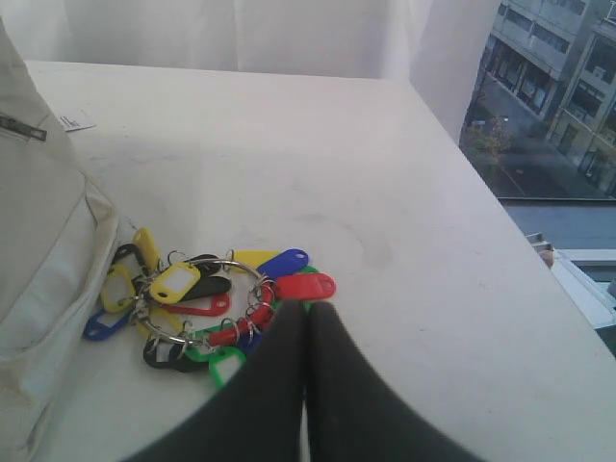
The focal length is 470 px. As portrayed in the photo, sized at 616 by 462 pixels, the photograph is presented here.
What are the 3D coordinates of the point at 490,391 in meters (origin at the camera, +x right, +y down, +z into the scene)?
(0.114, 0.112, 0.297)

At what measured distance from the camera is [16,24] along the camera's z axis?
2.445ft

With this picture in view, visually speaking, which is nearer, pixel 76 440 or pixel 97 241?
pixel 76 440

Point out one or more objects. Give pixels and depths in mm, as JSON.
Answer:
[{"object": "white paper label", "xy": [76, 120], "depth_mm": 560}, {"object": "key tags", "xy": [208, 297], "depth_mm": 338}]

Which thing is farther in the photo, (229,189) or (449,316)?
(229,189)

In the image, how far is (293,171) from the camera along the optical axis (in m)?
0.502

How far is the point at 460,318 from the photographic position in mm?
345

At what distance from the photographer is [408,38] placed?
2.670ft

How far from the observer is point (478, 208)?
18.47 inches

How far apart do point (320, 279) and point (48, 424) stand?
0.188 metres

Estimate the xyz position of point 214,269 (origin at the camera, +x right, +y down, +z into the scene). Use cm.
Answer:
(-7.1, 4.5, 35.9)

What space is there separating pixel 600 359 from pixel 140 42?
2.558ft

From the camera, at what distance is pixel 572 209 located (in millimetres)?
2162

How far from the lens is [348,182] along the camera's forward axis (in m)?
0.492

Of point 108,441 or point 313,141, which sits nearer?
point 108,441

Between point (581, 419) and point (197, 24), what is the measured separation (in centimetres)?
75.6

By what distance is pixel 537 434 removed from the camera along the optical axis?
10.83 inches

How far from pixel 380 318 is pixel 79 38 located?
2.345ft
